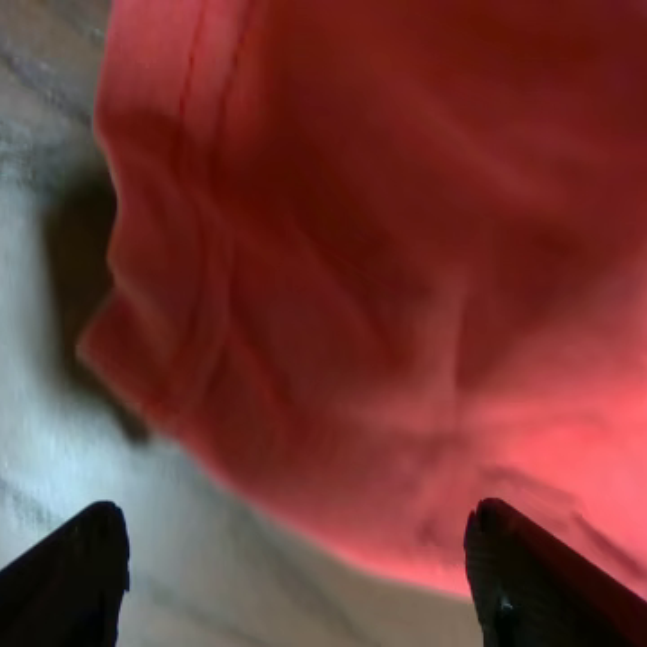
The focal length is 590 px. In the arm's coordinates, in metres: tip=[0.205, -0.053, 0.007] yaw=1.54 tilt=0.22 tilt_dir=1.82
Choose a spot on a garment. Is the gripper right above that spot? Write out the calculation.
Garment: pixel (487, 252)
Going straight down, the gripper lands at: (274, 462)
Offset right in the image ≈ 0.039 m
Offset up in the image ≈ 0.040 m
Image right, in the arm's axes = (cos(yaw), sin(yaw)) = (cos(1.54), sin(1.54)) = (0.031, 1.000)
Image up, in the arm's axes = (-sin(yaw), cos(yaw)) = (-1.000, 0.031)
Move = offset right * image right + offset up * image up = 0.039 * (0.031, 1.000) + 0.040 * (-1.000, 0.031) = (-0.039, 0.040) m
Target = tip + move = (0.205, -0.053) + (-0.039, 0.040) = (0.166, -0.013) m
Length of the move = sqrt((-0.039)^2 + 0.040^2) = 0.056 m
Lined up (within 0.02 m)? 0.056 >= 0.02, so no
